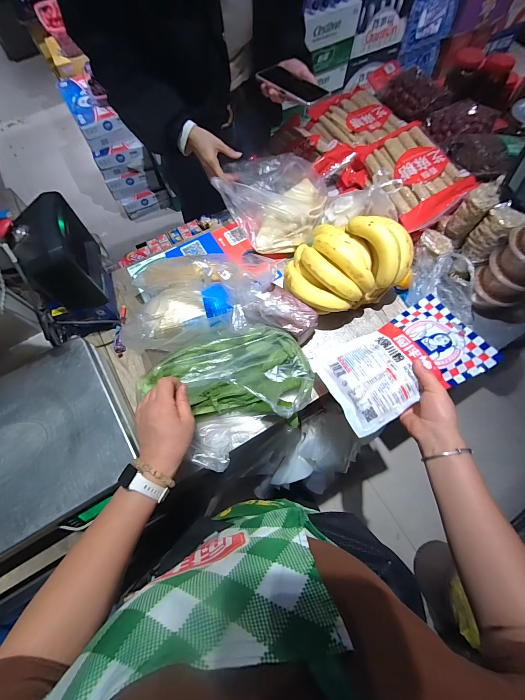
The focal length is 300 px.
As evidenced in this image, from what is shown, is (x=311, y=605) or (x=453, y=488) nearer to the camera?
(x=311, y=605)

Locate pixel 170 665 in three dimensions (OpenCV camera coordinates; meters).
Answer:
(-0.058, 0.197, 0.187)

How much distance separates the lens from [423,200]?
2.177ft

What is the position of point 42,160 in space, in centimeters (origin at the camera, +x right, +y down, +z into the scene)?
(-146.7, -126.4, 200.5)

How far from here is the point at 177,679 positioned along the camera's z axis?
18.0 cm

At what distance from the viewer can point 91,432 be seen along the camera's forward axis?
0.471m

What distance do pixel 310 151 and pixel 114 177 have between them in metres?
1.298

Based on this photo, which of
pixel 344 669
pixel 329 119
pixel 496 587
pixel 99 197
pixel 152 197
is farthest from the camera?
pixel 99 197

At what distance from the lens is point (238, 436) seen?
0.559 metres

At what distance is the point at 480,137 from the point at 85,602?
106.7 cm

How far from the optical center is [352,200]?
668mm

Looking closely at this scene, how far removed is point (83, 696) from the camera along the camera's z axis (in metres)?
0.189

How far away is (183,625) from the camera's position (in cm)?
21.4

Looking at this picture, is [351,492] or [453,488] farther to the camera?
[351,492]

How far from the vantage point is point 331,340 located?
0.630 meters

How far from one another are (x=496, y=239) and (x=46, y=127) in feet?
8.449

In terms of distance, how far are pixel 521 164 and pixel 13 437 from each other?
1038 mm

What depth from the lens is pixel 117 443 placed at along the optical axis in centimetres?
46.4

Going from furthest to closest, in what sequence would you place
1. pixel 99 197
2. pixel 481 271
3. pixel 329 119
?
pixel 99 197 > pixel 329 119 > pixel 481 271

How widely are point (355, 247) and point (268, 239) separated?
194 mm

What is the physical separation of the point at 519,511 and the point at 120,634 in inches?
72.13

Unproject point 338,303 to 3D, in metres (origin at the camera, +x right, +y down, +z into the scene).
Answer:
(0.144, -0.088, 0.571)
